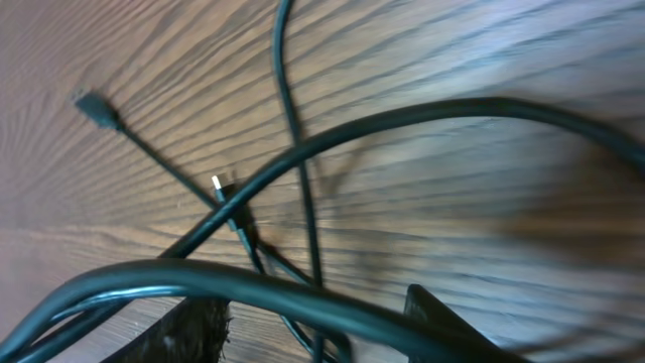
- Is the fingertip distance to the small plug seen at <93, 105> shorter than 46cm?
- yes
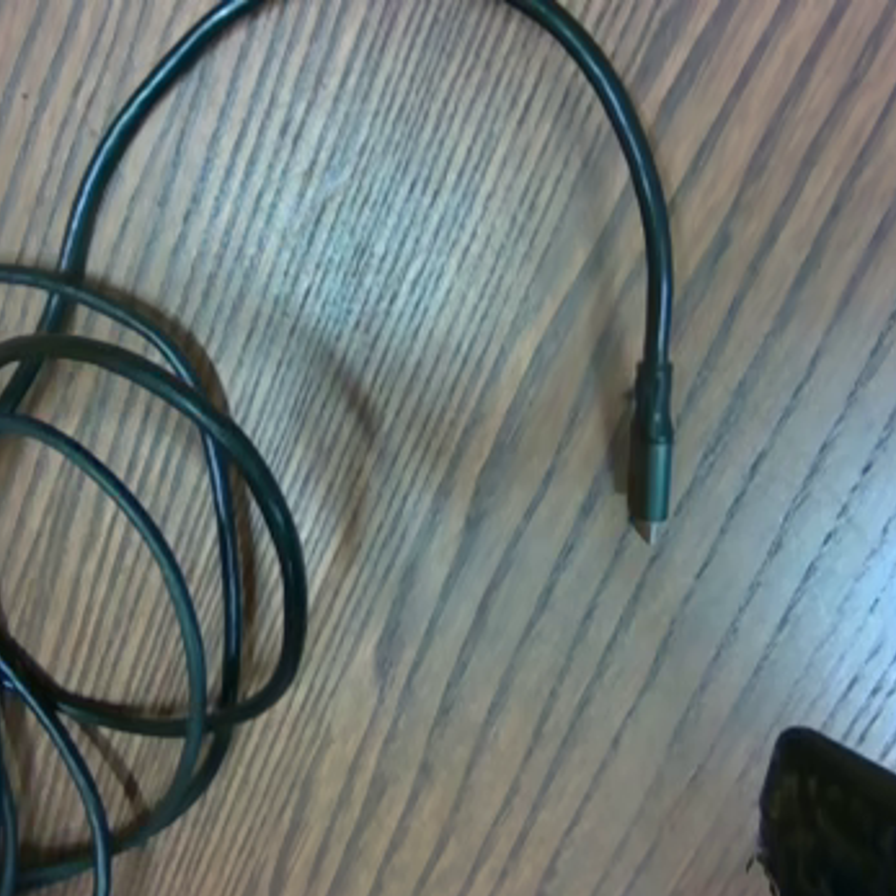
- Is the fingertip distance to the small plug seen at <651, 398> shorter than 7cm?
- no
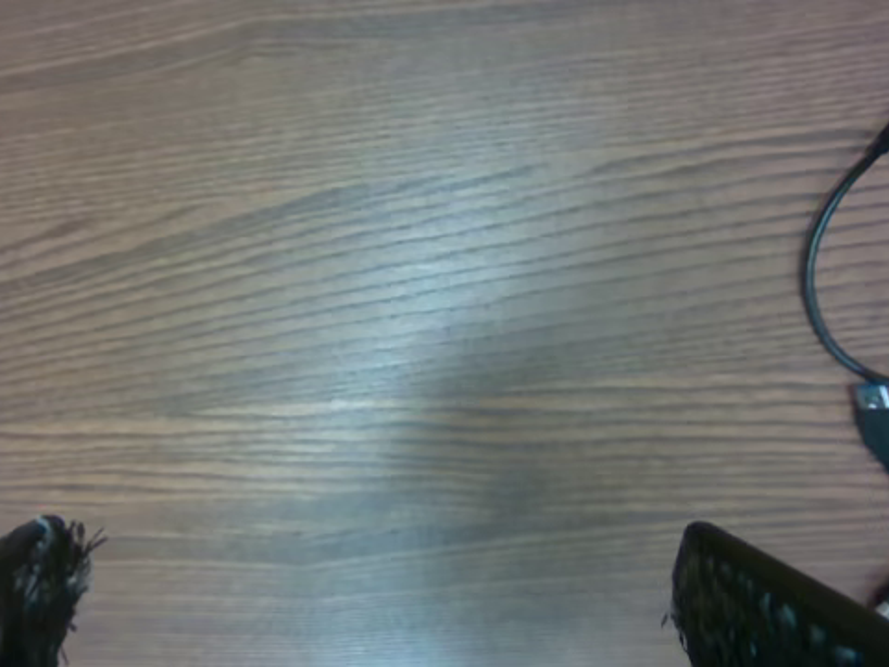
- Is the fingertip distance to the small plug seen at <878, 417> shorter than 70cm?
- yes
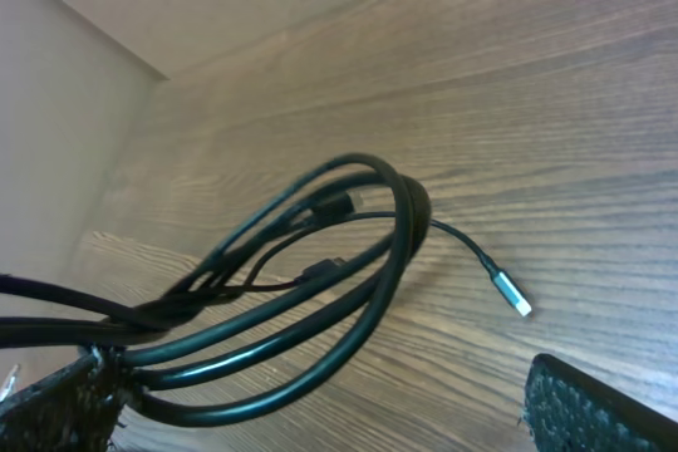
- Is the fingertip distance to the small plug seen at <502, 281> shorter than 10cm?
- no
